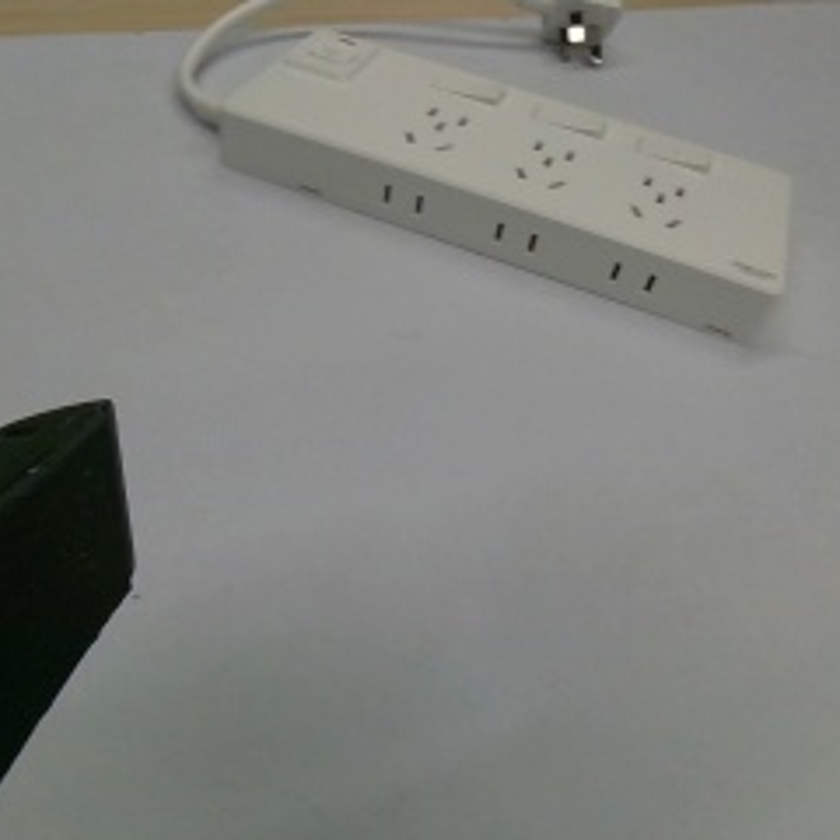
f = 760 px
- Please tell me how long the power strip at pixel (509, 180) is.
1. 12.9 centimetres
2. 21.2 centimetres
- 2.
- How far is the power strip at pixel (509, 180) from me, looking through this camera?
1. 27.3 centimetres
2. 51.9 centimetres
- 1.
